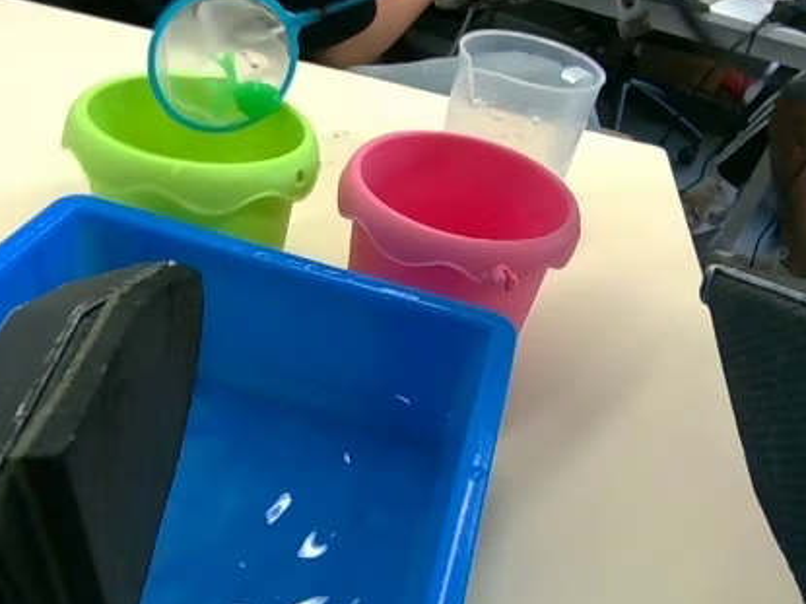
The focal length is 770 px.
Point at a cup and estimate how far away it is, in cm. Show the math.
Location: (523, 98)
Opposite edges: (457, 68), (586, 120)
Apparent size = √((586 − 457)² + (120 − 68)²) = 139 px
True size ≈ 8.5 cm
Distance = focal length × true size ÷ apparent size = 770 × 8.5 ÷ 139 = 47.1 cm
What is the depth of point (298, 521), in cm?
28.3
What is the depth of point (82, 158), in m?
0.333
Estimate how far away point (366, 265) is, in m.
0.332
